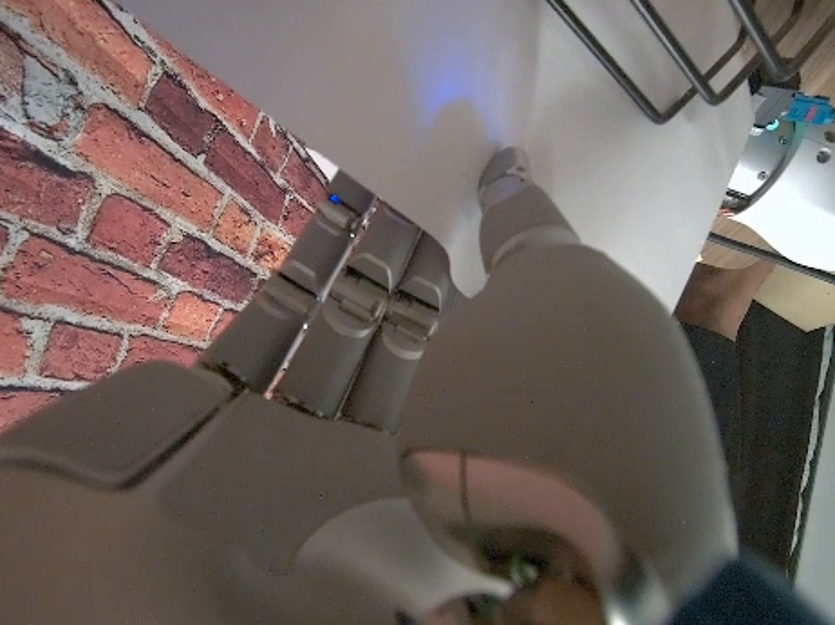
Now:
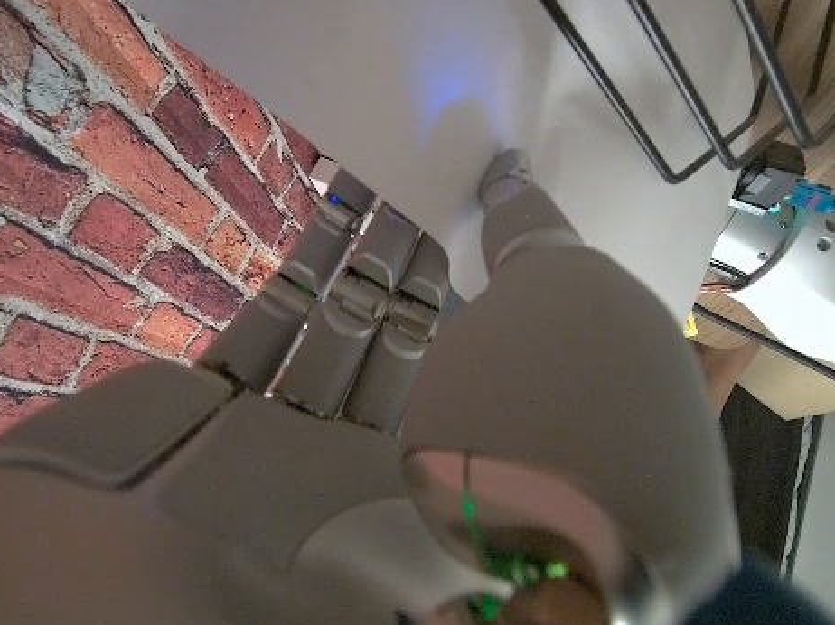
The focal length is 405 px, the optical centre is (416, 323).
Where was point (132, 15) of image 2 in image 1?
[110, 8]
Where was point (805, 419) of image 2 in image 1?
[825, 328]
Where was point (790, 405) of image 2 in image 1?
[810, 316]
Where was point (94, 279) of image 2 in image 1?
[117, 278]
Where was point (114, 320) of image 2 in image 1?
[142, 315]
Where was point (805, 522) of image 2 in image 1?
[826, 429]
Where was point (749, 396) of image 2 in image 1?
[767, 311]
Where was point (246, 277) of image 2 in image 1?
[257, 257]
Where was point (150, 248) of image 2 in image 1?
[164, 241]
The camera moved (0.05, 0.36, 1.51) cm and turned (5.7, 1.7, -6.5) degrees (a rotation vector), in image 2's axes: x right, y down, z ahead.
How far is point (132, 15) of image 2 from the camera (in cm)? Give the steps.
Same point in image 1: (110, 8)
Lens distortion: small, but non-square pixels can throw off triangulation
Estimated depth ≈ 38.5 cm
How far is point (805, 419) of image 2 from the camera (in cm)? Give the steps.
Same point in image 1: (825, 328)
Lens distortion: small
Without the rotation = (825, 328) rotated by (-5.7, -1.7, 6.5) degrees = (801, 413)
Disparity in y = 413 − 419 = -6 px, too small to triangulate
Estimated depth ≈ 160.7 cm
